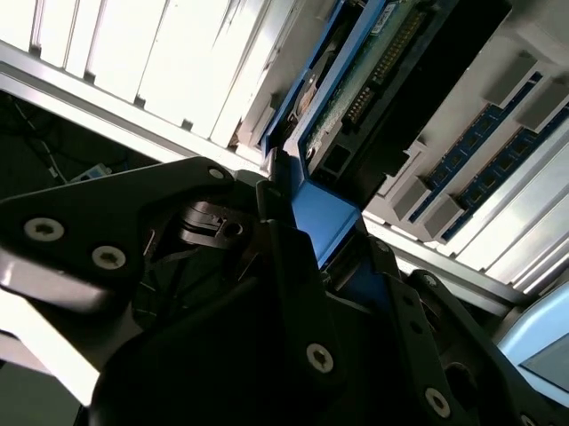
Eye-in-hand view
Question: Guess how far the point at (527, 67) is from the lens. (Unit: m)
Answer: 0.235 m

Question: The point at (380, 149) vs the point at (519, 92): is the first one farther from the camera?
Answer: Nope

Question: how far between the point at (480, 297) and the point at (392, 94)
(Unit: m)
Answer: 0.343 m

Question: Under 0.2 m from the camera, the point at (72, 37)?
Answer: Nope

